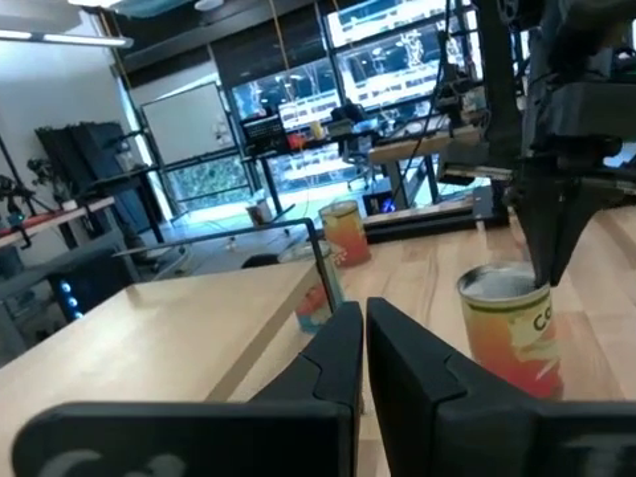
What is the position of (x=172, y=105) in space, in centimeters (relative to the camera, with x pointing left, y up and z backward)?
(159.6, 146.4, -473.3)

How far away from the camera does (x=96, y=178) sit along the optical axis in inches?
157.64

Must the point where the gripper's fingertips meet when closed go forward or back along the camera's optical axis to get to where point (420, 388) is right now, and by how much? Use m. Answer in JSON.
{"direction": "back", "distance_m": 0.045}

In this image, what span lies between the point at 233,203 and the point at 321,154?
118.4 centimetres

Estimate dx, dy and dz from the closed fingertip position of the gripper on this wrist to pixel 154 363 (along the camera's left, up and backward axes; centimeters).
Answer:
(10.2, -4.9, -12.9)

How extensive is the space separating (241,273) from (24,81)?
4831 millimetres

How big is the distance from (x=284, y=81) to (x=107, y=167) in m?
1.958

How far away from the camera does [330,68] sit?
438.9cm

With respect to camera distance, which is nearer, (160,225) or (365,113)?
(365,113)

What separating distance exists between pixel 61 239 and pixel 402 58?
137.80 inches

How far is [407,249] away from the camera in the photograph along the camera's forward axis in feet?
2.362

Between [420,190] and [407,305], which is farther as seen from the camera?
[420,190]

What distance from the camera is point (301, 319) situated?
1.769 ft

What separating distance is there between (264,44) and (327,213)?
4.339 m

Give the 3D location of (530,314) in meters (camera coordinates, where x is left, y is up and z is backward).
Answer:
(-0.153, -0.055, -0.305)

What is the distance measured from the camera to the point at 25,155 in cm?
393.4

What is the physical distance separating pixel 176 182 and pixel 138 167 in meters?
0.586

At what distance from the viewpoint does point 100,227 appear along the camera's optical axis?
382.4cm

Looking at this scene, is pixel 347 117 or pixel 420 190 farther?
pixel 347 117

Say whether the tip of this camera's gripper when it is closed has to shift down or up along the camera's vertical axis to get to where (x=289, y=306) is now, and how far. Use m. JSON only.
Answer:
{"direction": "down", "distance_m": 0.025}

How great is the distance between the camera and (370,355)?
3.68 inches

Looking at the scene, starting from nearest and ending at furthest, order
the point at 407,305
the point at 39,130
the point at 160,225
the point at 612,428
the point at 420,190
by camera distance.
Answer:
1. the point at 612,428
2. the point at 407,305
3. the point at 420,190
4. the point at 39,130
5. the point at 160,225

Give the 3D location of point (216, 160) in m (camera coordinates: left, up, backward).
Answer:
(1.115, 0.851, -4.738)

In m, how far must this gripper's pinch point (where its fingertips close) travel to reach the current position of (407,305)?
0.446

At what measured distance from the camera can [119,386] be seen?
8.80 inches

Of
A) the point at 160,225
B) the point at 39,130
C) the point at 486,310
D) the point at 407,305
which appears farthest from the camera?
the point at 160,225

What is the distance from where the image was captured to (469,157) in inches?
12.86
